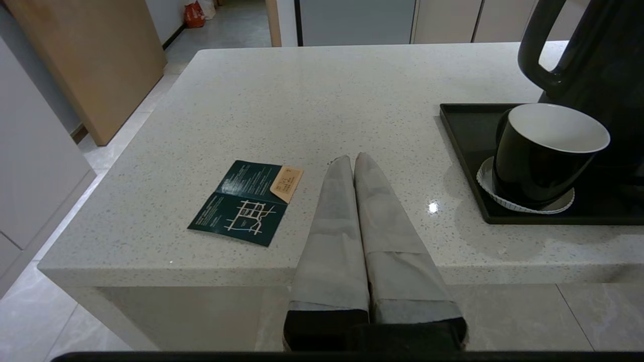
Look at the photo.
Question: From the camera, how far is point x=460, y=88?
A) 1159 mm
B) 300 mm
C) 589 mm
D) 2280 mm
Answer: C) 589 mm

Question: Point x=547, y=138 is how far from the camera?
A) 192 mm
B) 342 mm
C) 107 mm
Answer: B) 342 mm

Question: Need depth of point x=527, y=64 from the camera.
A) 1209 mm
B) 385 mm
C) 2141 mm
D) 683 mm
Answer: B) 385 mm

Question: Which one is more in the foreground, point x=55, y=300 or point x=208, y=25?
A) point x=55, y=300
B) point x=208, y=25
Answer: A) point x=55, y=300

